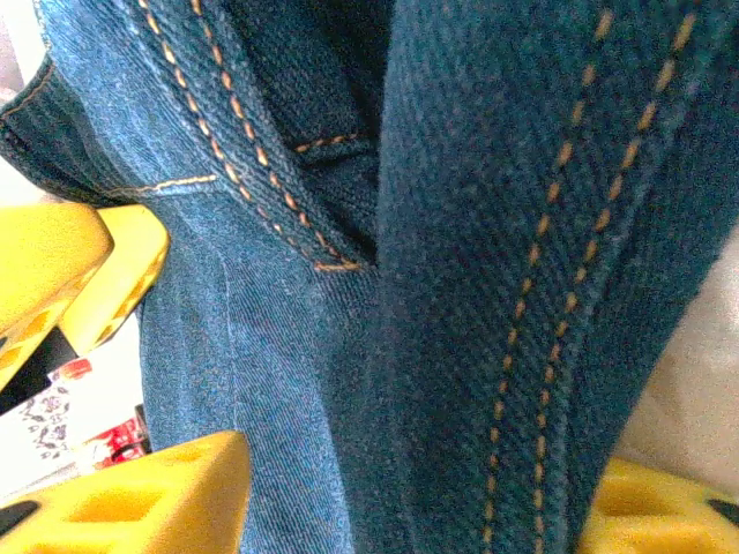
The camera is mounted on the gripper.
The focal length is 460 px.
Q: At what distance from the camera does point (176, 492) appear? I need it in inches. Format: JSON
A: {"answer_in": 2.7}
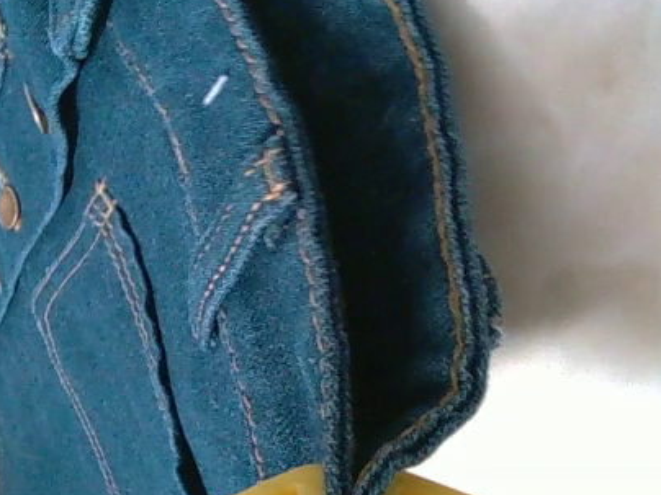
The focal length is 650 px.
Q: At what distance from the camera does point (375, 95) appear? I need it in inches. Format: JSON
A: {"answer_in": 4.4}
